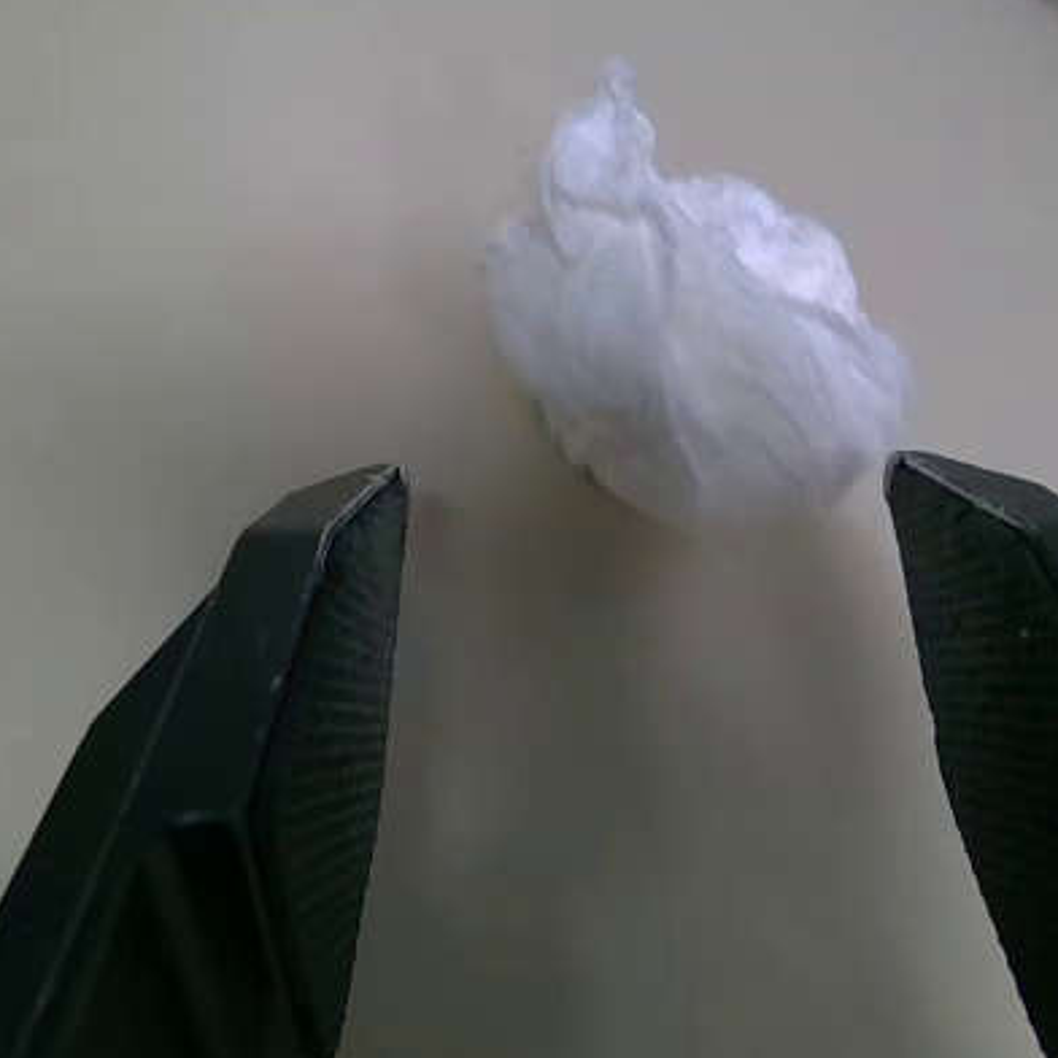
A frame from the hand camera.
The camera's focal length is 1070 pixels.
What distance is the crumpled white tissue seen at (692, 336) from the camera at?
102mm.
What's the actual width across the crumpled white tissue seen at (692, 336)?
43mm.
